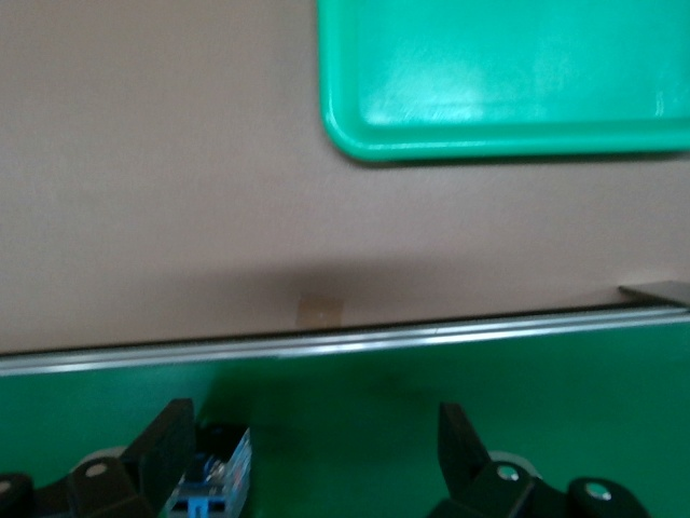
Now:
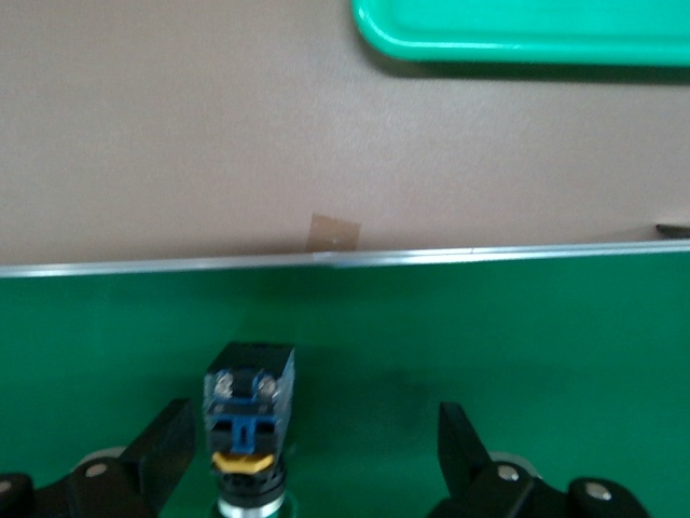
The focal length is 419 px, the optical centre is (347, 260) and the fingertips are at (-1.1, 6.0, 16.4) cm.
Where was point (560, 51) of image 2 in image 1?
[507, 145]
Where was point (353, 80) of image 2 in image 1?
[329, 174]
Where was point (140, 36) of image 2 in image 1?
[142, 147]
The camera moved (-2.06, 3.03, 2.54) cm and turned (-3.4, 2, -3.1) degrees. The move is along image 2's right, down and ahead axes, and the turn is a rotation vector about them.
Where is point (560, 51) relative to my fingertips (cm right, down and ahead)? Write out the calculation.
Same point in image 1: (507, 145)
Lens distortion: small
Without the rotation = (507, 145) rotated by (3.4, -2, 3.1) degrees = (500, 128)
Shift in y = 128 - 51 = 77 px
Pixels from centre = 128 - 260 = -132 px
Depth = (focal length * move down - pixels from centre * move ahead) / shift = (419 * 3.03 - (-132) * 2.54) / 77 = (1269.57 - (-335.28)) / 77 = 1604.85 / 77 = 20.8 cm
Right of the camera: about 10.7 cm
Down from the camera: about -10.5 cm
Offset = (right, down, depth) - fingertips = (10.7, -10.5, 20.8) - (-1.1, 6.0, 16.4) = (11.8, -16.5, 4.4) cm
Would closing now pinch that exact spot? no
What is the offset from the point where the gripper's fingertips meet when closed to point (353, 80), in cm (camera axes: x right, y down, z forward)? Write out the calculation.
Same point in image 1: (329, 174)
Lens distortion: small
Without the rotation = (329, 174) rotated by (3.4, -2, 3.1) degrees = (319, 146)
Shift in y = 146 - 80 = 66 px
Pixels from centre = 146 - 260 = -114 px
Depth = (focal length * move down - pixels from centre * move ahead) / shift = (419 * 3.03 - (-114) * 2.54) / 66 = (1269.57 - (-289.56)) / 66 = 1559.13 / 66 = 23.6 cm
Right of the camera = (x - centre x) * depth / focal length = (353 - 347) * 23.6 / 419 = 0.3 cm
Down from the camera = (y - centre y) * depth / focal length = (80 - 260) * 23.6 / 419 = -10.1 cm
Offset = (right, down, depth) - fingertips = (0.3, -10.1, 23.6) - (-1.1, 6.0, 16.4) = (1.4, -16.1, 7.2) cm
Would closing now pinch that exact spot? no
